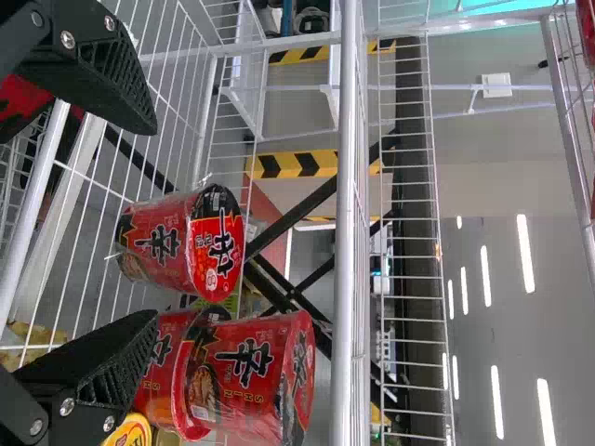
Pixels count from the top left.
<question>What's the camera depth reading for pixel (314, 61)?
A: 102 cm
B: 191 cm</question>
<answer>B</answer>
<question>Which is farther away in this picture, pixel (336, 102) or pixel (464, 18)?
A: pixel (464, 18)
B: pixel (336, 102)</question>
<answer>B</answer>
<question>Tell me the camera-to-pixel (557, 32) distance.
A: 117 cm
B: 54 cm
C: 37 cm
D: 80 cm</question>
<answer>B</answer>
